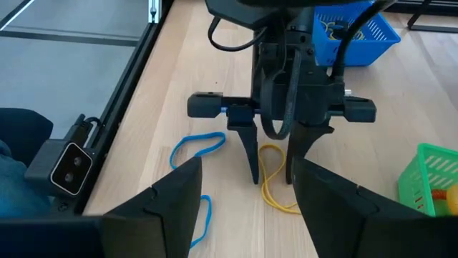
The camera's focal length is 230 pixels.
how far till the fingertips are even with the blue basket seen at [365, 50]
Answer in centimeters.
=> ~27.3 centimeters
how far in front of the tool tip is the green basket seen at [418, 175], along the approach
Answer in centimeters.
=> ~9.9 centimeters
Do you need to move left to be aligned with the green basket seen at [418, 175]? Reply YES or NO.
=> NO
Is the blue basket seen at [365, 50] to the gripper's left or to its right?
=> right
